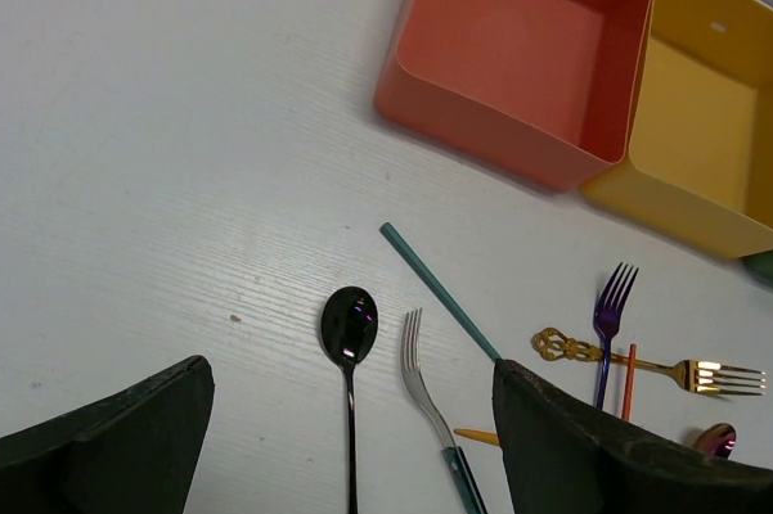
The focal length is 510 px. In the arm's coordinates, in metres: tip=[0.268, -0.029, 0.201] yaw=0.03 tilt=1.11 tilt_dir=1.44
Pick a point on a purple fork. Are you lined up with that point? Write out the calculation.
Purple fork: pixel (616, 291)
Where the gripper would land if it went straight down: (271, 394)
Gap right in the image ≈ 0.276 m
Gap up in the image ≈ 0.086 m
Image right, in the arm's axes = (cos(yaw), sin(yaw)) = (cos(0.03), sin(0.03)) = (1.000, 0.030)
Image up, in the arm's axes = (-sin(yaw), cos(yaw)) = (-0.030, 1.000)
Move = gap right · image right + gap up · image up = 0.276 · (1.000, 0.030) + 0.086 · (-0.030, 1.000) = (0.273, 0.094) m
New position = tip + move = (0.268, -0.029) + (0.273, 0.094) = (0.541, 0.065) m
Length of the move = √(0.273² + 0.094²) = 0.289 m
Lined up (within 0.02 m)? 0.289 ≥ 0.02, so no
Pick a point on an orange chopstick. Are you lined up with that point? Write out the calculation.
Orange chopstick: pixel (630, 364)
Where the gripper would land if it went straight down: (271, 394)
Gap right in the image ≈ 0.285 m
Gap up in the image ≈ 0.025 m
Image right, in the arm's axes = (cos(yaw), sin(yaw)) = (cos(0.03), sin(0.03)) = (1.000, 0.030)
Image up, in the arm's axes = (-sin(yaw), cos(yaw)) = (-0.030, 1.000)
Move = gap right · image right + gap up · image up = 0.285 · (1.000, 0.030) + 0.025 · (-0.030, 1.000) = (0.284, 0.034) m
New position = tip + move = (0.268, -0.029) + (0.284, 0.034) = (0.552, 0.005) m
Length of the move = √(0.284² + 0.034²) = 0.286 m
Lined up (within 0.02 m)? 0.286 ≥ 0.02, so no
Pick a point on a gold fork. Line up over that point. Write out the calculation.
Gold fork: pixel (696, 377)
Where the gripper would land if it went straight down: (271, 394)
Gap right in the image ≈ 0.350 m
Gap up in the image ≈ 0.017 m
Image right, in the arm's axes = (cos(yaw), sin(yaw)) = (cos(0.03), sin(0.03)) = (1.000, 0.030)
Image up, in the arm's axes = (-sin(yaw), cos(yaw)) = (-0.030, 1.000)
Move = gap right · image right + gap up · image up = 0.350 · (1.000, 0.030) + 0.017 · (-0.030, 1.000) = (0.349, 0.028) m
New position = tip + move = (0.268, -0.029) + (0.349, 0.028) = (0.617, -0.001) m
Length of the move = √(0.349² + 0.028²) = 0.350 m
Already lined up (within 0.02 m)? 0.350 ≥ 0.02, so no
